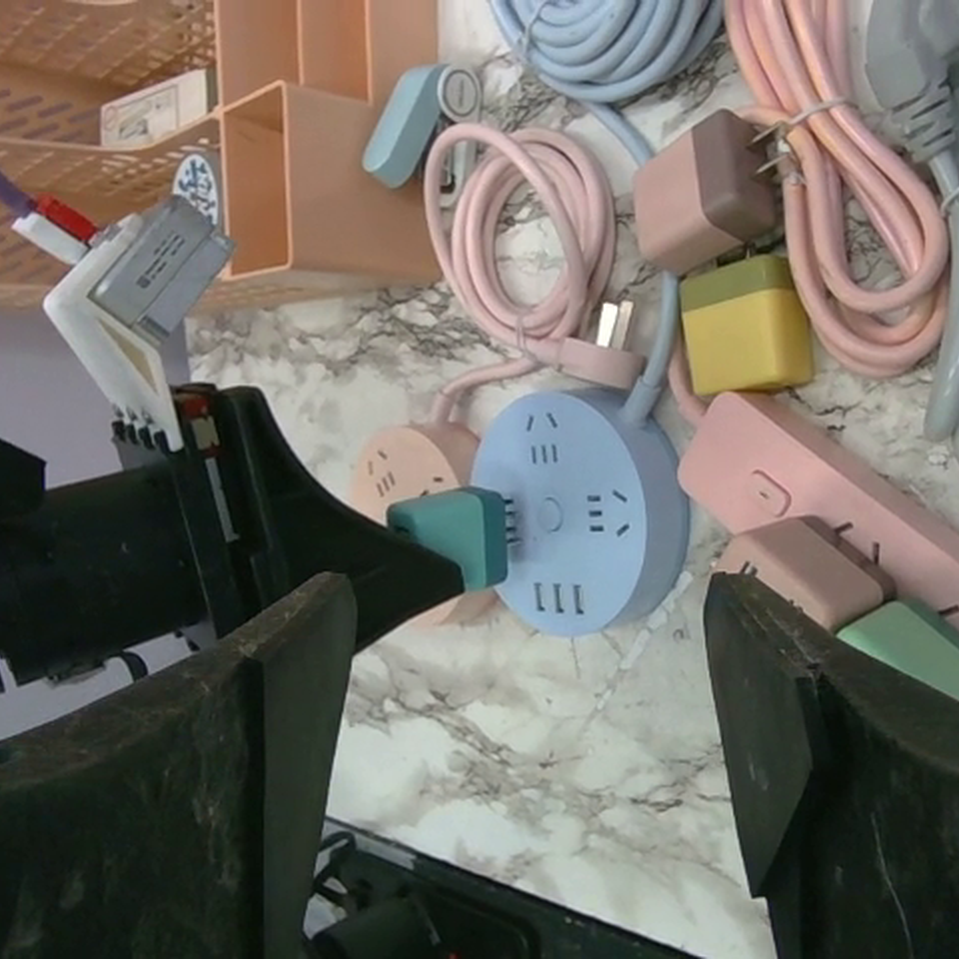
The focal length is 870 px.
left/right shift for the pink power strip = right: 7.7 cm
remaining fingertip advance to the square teal plug at (898, 634) = 4.1 cm
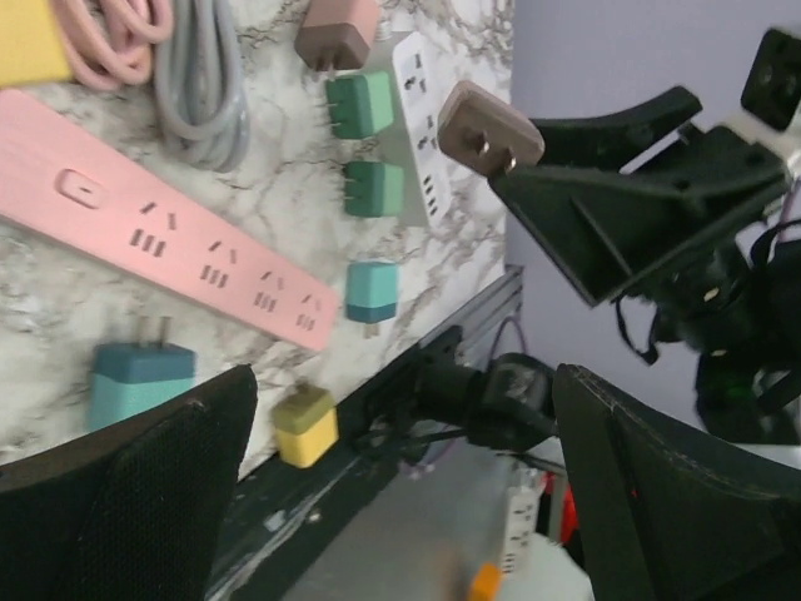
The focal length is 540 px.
left/right shift for the white power strip at (397, 55) = left: 1.4 cm
remaining fingertip advance to the pink power strip at (21, 163) = 8.4 cm
